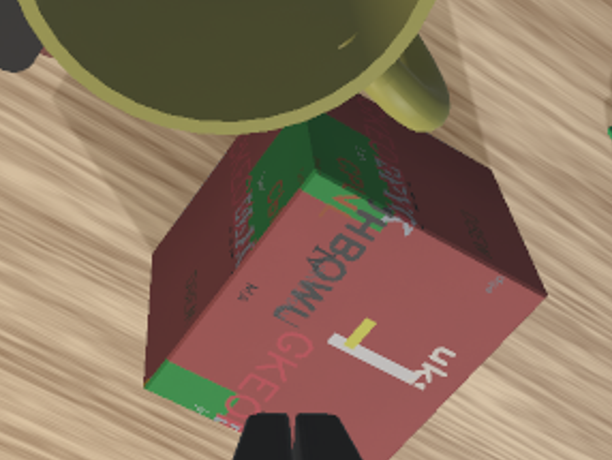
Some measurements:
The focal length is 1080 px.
Does the point at x=138, y=197 fall at a range of less than 50 centimeters from the camera? (yes/no) Yes
Out of the point at x=176, y=58 and the point at x=343, y=120, which one is the farther away? The point at x=343, y=120
Estimate depth: the point at x=527, y=26. In cm, please. 31.9 centimeters
